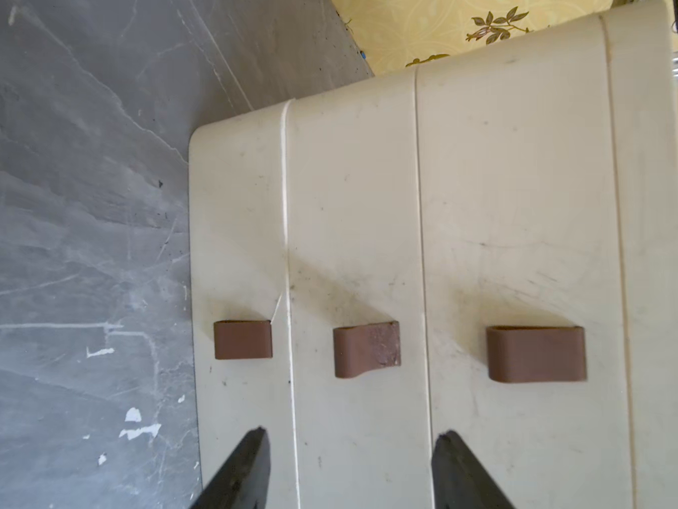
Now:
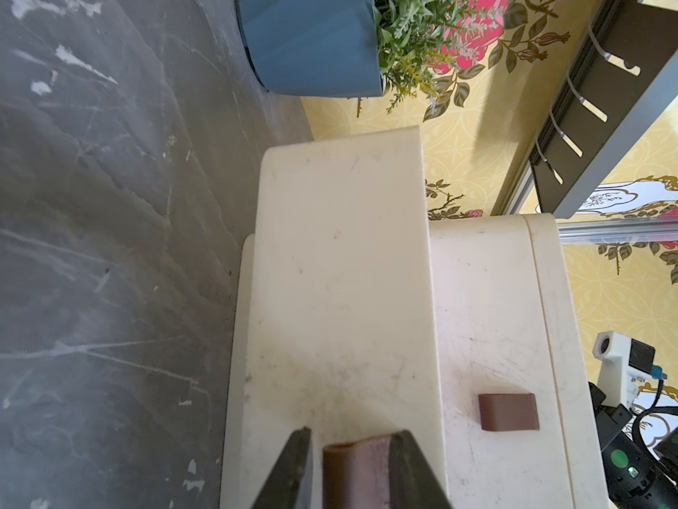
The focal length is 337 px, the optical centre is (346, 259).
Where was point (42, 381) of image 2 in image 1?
out of view
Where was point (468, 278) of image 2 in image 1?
[484, 150]
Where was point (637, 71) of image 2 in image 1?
out of view
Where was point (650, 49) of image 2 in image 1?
out of view
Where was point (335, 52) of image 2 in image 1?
out of view
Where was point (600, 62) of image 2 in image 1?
out of view
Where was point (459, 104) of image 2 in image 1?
out of view
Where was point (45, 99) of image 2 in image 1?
out of view
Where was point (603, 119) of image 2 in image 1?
out of view
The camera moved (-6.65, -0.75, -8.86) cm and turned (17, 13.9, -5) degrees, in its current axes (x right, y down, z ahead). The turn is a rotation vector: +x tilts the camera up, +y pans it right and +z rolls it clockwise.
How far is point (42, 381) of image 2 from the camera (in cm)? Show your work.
In image 1: out of view, so can't triangulate
Depth ~ 12.6 cm
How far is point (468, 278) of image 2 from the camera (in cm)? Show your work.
In image 1: (484, 150)
Lens distortion: small, but non-square pixels can throw off triangulation
Depth ~ 24.7 cm
